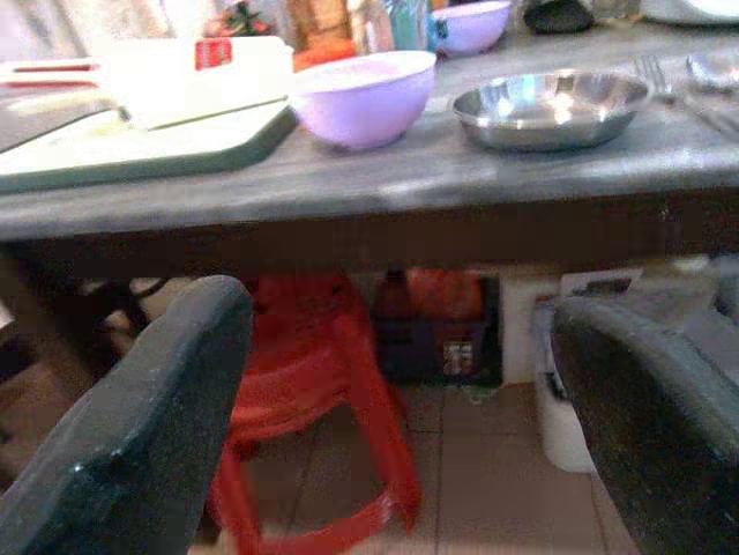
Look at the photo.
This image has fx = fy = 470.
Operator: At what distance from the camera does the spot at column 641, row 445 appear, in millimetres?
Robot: About 73 millimetres.
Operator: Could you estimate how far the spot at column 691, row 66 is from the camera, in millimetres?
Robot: That's 431 millimetres.
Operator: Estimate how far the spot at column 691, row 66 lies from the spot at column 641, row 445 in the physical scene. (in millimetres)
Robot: I get 489 millimetres.
